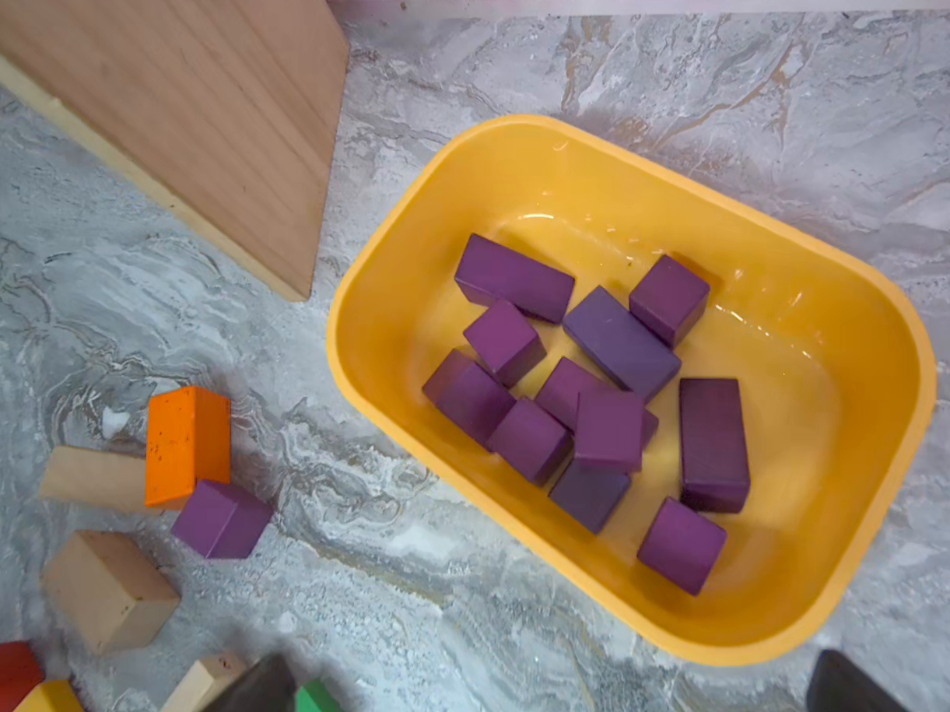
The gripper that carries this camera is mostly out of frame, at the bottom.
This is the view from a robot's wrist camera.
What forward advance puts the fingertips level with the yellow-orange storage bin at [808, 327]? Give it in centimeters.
18.0
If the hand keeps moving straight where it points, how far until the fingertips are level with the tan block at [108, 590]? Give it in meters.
0.132
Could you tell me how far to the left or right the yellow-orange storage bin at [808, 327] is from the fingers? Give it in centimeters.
right by 12.9
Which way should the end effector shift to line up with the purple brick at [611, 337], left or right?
right
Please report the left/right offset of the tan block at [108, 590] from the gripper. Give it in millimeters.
left by 224
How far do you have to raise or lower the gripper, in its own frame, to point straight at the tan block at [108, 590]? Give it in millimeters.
down by 120
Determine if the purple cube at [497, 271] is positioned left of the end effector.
Yes
